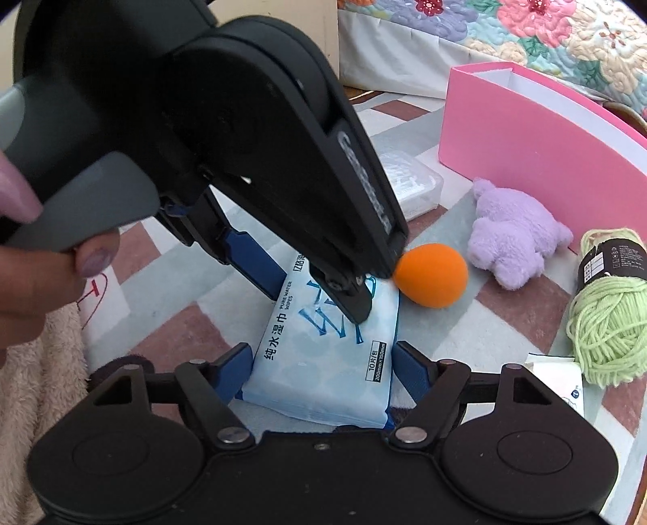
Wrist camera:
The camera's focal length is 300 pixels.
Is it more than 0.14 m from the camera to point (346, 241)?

No.

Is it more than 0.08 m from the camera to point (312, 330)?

Yes.

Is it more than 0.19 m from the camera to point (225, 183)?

No.

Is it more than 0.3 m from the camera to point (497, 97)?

No.

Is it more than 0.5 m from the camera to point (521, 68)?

No.

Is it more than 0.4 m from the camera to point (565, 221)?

No.

